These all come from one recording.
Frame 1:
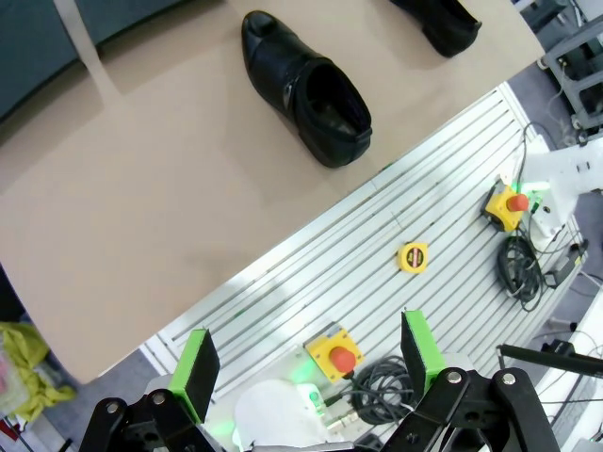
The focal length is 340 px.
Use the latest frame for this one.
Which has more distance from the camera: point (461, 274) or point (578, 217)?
Point (578, 217)
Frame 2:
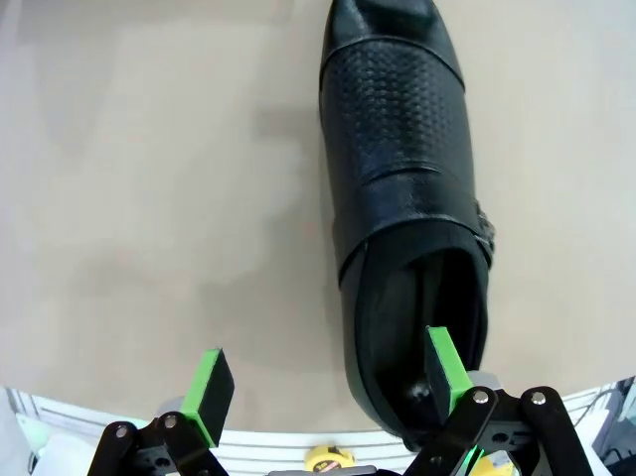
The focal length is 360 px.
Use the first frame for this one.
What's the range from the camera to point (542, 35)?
Roughly 1914 millimetres
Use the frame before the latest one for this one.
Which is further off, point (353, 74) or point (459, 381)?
Point (353, 74)
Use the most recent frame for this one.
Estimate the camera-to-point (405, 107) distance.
Roughly 155 millimetres
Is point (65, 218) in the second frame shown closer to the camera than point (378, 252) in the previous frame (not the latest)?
Yes
